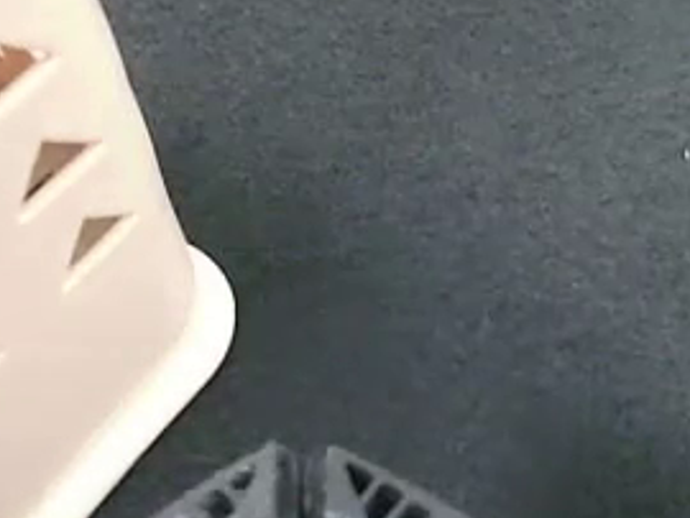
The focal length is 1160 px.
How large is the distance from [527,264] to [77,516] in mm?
84

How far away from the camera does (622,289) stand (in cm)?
19.2

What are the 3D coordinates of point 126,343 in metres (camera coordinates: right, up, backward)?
(-0.033, -0.013, -0.174)

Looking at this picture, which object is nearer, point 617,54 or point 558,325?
point 558,325

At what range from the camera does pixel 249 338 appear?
0.642 ft

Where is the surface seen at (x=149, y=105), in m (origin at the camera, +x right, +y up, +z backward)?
(-0.037, 0.029, -0.226)

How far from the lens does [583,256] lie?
19.7 centimetres

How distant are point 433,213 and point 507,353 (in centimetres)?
3.1

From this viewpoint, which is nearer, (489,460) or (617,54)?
(489,460)

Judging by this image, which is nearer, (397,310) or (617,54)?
(397,310)

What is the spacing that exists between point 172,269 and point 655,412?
7.8 centimetres

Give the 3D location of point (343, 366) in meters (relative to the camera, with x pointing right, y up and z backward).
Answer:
(0.000, -0.018, -0.190)

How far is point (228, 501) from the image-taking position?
124 millimetres

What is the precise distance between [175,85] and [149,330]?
6.7 centimetres

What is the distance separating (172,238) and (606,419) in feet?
0.239

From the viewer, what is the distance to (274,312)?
0.198 metres

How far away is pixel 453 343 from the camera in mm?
191

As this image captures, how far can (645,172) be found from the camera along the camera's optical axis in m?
0.205

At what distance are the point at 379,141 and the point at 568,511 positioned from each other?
0.258ft

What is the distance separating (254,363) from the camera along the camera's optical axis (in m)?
0.193

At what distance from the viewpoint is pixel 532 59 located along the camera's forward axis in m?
0.222
